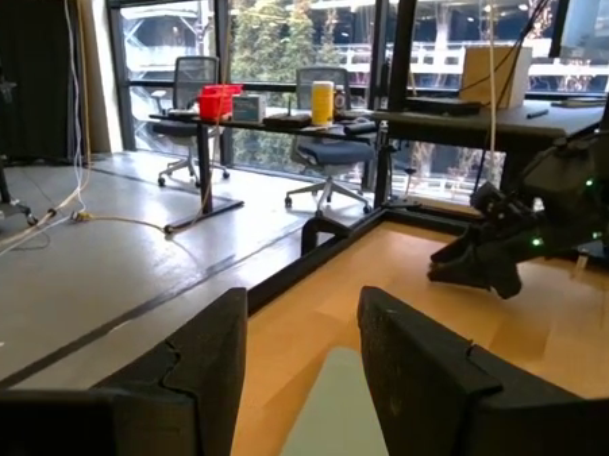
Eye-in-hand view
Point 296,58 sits 360.0 cm from the camera.
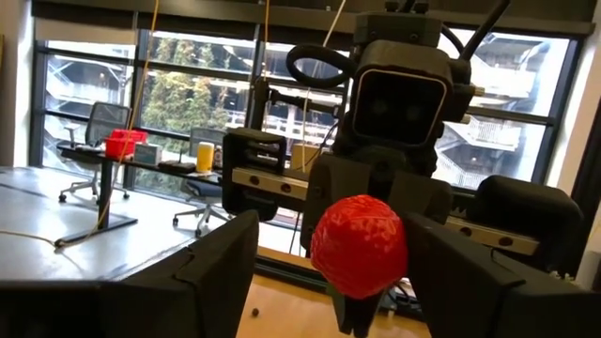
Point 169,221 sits 319.8 cm from the camera.
